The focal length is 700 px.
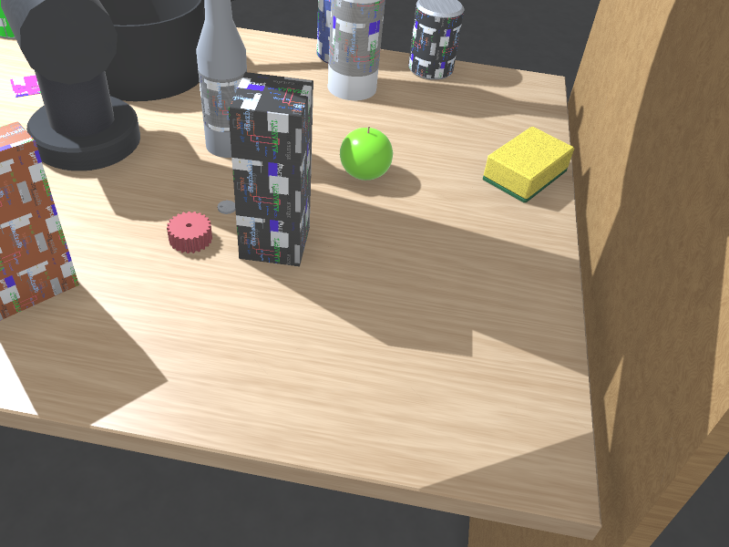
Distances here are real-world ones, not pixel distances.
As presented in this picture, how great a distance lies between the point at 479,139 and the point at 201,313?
0.495 metres

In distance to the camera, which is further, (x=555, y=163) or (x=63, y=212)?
(x=555, y=163)

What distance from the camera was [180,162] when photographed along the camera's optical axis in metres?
0.912

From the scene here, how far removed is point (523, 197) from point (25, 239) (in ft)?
1.915

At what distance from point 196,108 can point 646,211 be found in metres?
0.638

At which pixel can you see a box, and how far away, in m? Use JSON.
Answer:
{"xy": [272, 166], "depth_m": 0.696}

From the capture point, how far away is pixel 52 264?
70.6 centimetres

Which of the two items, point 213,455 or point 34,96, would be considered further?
point 34,96

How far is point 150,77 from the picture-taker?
3.237ft

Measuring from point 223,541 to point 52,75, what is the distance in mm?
1022

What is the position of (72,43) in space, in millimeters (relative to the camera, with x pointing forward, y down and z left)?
(780, -258, 328)

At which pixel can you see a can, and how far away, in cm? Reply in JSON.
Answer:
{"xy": [436, 38], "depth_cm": 106.4}

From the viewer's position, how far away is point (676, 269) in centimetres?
57.8

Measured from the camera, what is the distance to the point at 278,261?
787 mm

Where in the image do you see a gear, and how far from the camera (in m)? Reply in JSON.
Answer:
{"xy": [189, 232], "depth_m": 0.787}

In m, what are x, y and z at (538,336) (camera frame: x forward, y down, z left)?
(0.742, 0.068, -0.185)

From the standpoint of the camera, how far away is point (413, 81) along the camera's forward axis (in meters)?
1.109

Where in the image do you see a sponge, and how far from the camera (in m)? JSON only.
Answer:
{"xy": [528, 164], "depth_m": 0.899}

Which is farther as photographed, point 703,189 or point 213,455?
point 213,455

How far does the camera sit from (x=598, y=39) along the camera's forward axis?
104.3 cm

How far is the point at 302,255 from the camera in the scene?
798mm
